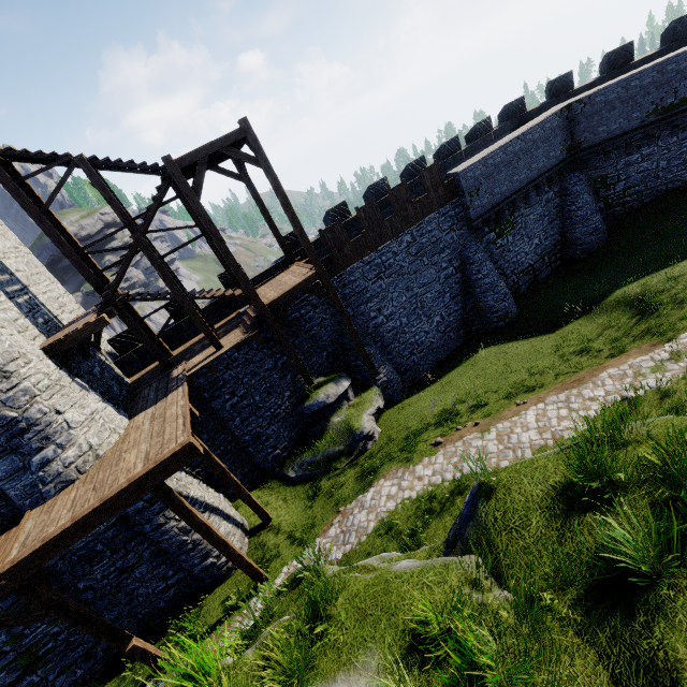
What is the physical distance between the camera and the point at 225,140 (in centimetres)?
1199

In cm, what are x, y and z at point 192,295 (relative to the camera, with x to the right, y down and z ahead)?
(-648, -205, 1477)

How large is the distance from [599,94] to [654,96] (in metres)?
2.52

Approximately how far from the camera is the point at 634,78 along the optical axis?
57.6ft

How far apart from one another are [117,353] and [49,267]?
274 feet

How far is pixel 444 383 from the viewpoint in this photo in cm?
1769

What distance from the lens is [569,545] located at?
449 cm

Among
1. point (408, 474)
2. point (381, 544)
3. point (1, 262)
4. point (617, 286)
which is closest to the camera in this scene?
point (381, 544)

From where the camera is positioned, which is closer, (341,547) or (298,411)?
(341,547)

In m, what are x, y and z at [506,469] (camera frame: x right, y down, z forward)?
(2.89, 2.24, 6.10)

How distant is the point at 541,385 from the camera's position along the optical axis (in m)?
13.9

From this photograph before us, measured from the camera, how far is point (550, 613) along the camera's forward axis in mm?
3979

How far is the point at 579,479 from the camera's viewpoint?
4883 millimetres

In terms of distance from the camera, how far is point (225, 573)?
39.6 feet

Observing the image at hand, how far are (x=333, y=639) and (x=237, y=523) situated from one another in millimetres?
9330

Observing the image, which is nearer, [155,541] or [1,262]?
[155,541]

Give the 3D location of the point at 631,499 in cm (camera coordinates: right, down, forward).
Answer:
(390, 211, 465)

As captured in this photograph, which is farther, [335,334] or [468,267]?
[468,267]

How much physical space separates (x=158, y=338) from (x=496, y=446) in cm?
1387

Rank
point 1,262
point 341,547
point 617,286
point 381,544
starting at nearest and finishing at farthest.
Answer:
point 381,544 < point 341,547 < point 1,262 < point 617,286

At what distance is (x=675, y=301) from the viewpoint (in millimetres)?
13672

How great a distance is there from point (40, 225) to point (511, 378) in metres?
19.2

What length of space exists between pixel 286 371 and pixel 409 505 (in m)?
7.60
